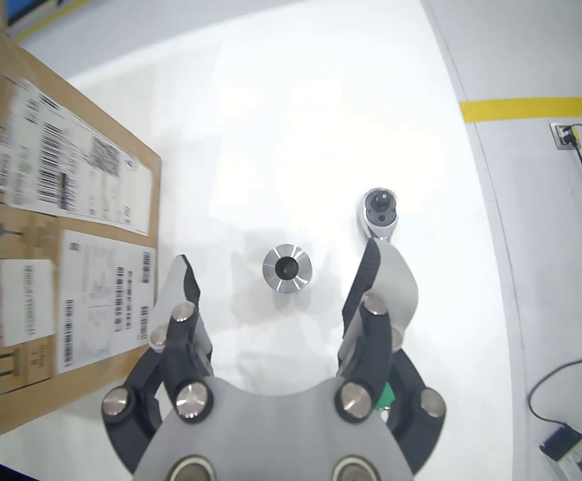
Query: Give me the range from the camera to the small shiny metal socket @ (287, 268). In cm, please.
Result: Around 18.8 cm.
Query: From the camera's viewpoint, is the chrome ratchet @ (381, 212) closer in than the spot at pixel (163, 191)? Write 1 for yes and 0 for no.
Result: 1
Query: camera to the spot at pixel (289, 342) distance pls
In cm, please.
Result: Around 22.1 cm.
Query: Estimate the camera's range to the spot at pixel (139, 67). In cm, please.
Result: Around 29.4 cm.
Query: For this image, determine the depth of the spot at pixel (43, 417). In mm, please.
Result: Around 260 mm.
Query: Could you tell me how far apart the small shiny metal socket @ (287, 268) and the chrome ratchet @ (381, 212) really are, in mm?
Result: Around 98 mm.
